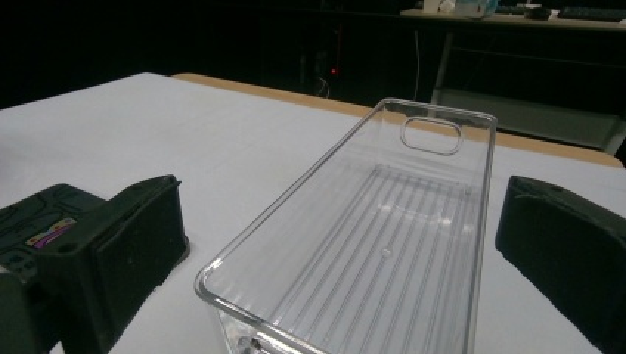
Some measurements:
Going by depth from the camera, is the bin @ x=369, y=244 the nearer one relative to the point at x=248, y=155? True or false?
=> true
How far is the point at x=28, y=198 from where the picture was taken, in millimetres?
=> The z-distance from the camera to the point at x=28, y=198 is 270mm.
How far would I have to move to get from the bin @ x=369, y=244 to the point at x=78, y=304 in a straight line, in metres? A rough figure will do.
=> Measured in 3D, the distance from the bin @ x=369, y=244 to the point at x=78, y=304 is 0.21m.
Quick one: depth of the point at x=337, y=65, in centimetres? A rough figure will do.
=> In this image, the depth of the point at x=337, y=65 is roughly 206cm.
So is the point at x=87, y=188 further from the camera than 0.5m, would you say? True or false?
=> false
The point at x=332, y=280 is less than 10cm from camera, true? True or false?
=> false
